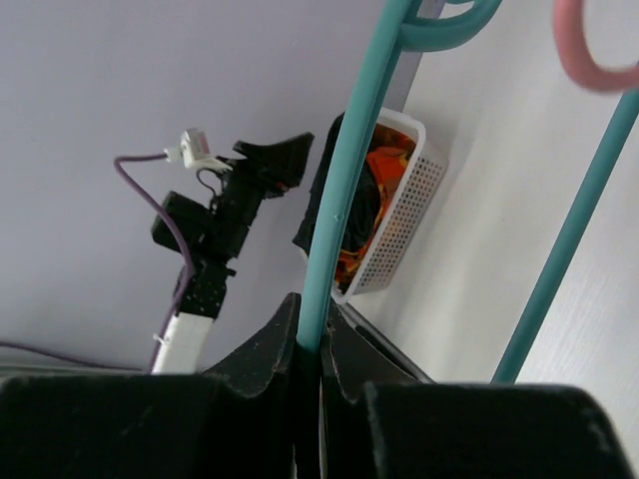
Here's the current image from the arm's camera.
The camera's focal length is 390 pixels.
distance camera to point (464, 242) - 62.1 centimetres
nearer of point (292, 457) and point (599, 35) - Point (292, 457)
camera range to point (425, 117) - 77.2 centimetres
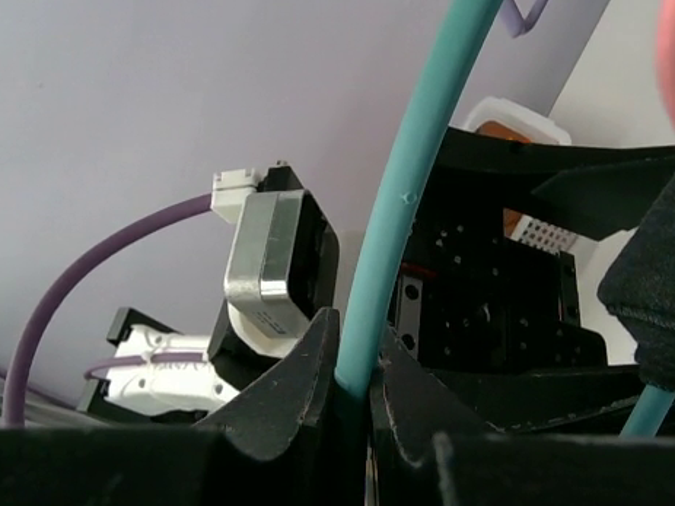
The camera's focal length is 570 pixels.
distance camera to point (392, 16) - 81.5 centimetres
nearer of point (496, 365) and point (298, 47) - Point (496, 365)
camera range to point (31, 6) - 71.8 centimetres
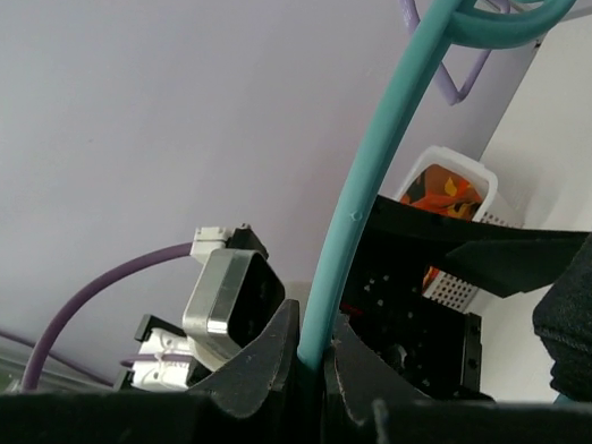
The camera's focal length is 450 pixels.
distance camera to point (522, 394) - 52.8 centimetres
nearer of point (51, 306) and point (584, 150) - Point (584, 150)
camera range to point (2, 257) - 80.8 centimetres
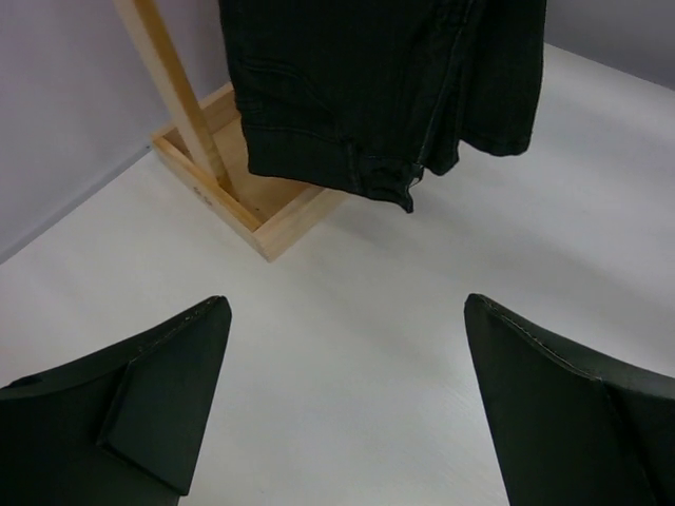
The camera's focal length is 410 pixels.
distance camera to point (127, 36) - 50.1 centimetres
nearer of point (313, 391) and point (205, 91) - Point (313, 391)
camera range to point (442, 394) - 40.3 centimetres
